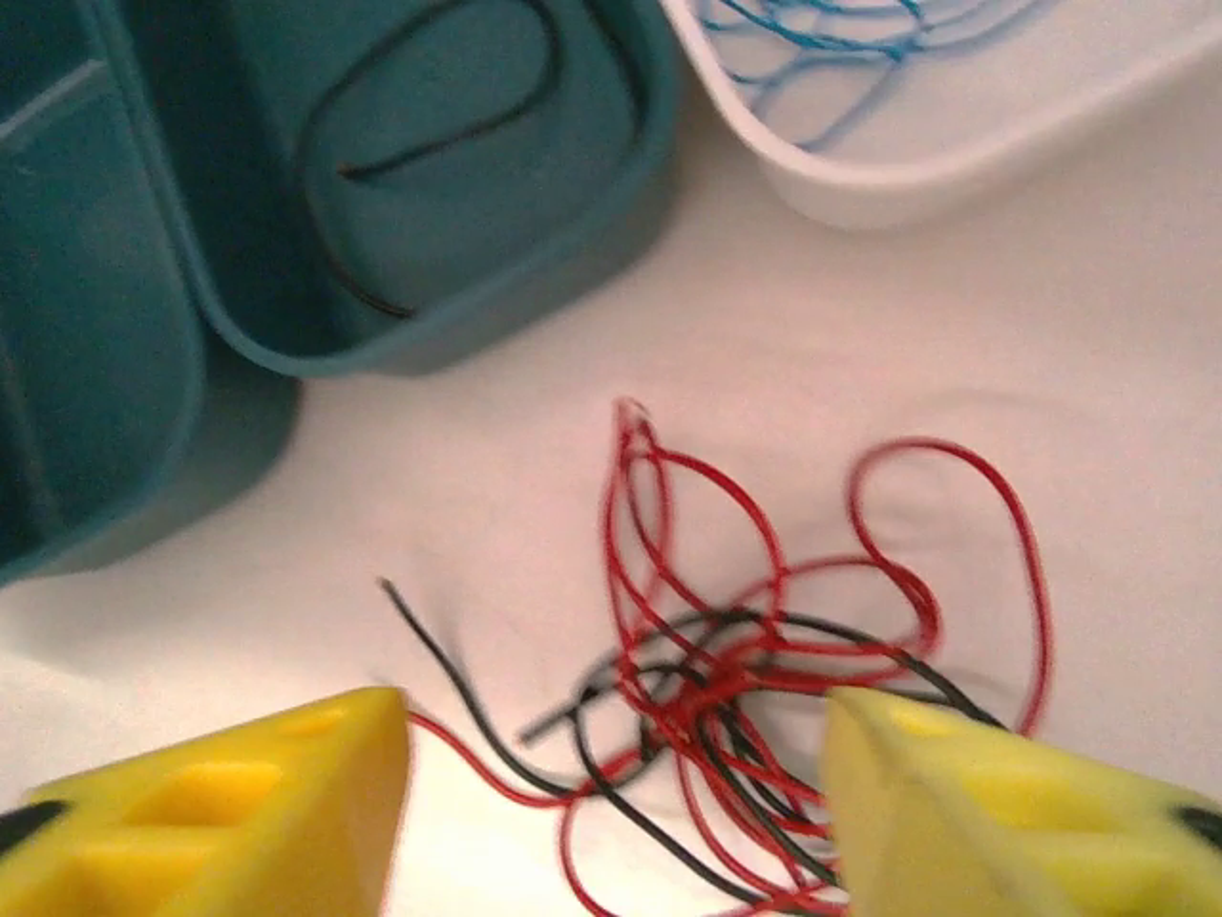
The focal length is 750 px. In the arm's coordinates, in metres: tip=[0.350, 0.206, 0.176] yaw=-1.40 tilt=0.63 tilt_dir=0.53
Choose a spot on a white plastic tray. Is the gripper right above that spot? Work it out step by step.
White plastic tray: pixel (965, 123)
Spot straight below the gripper: (736, 619)
Gap right in the picture ≈ 0.076 m
Gap up in the picture ≈ 0.157 m
Picture right, in the arm's axes = (cos(yaw), sin(yaw)) = (cos(-1.40), sin(-1.40)) = (0.170, -0.985)
Picture up, in the arm's axes = (-sin(yaw), cos(yaw)) = (0.985, 0.170)
Move = gap right * picture right + gap up * picture up = 0.076 * (0.170, -0.985) + 0.157 * (0.985, 0.170) = (0.168, -0.048) m
New position = tip + move = (0.350, 0.206) + (0.168, -0.048) = (0.518, 0.158) m
Distance to move = sqrt(0.168^2 + (-0.048)^2) = 0.175 m
Lined up (within 0.02 m)? 0.175 >= 0.02, so no
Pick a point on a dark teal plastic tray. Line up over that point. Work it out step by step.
Dark teal plastic tray: pixel (499, 228)
Spot straight below the gripper: (736, 619)
Gap right in the picture ≈ -0.085 m
Gap up in the picture ≈ 0.141 m
Picture right, in the arm's axes = (cos(yaw), sin(yaw)) = (cos(-1.40), sin(-1.40)) = (0.170, -0.985)
Picture up, in the arm's axes = (-sin(yaw), cos(yaw)) = (0.985, 0.170)
Move = gap right * picture right + gap up * picture up = -0.085 * (0.170, -0.985) + 0.141 * (0.985, 0.170) = (0.124, 0.108) m
New position = tip + move = (0.350, 0.206) + (0.124, 0.108) = (0.474, 0.314) m
Distance to move = sqrt(0.124^2 + 0.108^2) = 0.164 m
Already lined up (within 0.02 m)? 0.164 >= 0.02, so no
